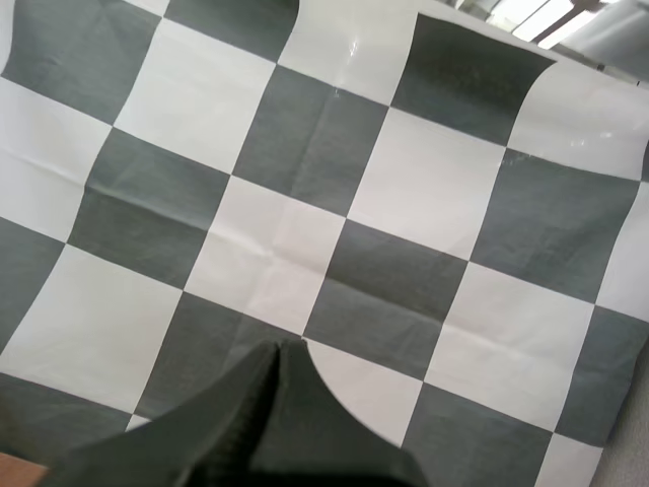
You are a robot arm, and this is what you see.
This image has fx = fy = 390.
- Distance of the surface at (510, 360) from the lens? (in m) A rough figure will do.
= 0.48
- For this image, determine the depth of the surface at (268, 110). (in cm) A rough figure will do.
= 50
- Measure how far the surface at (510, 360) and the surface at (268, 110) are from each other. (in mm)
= 434
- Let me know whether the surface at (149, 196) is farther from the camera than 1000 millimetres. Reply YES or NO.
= NO.
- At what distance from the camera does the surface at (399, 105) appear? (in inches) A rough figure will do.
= 20
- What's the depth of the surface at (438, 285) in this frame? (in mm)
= 481
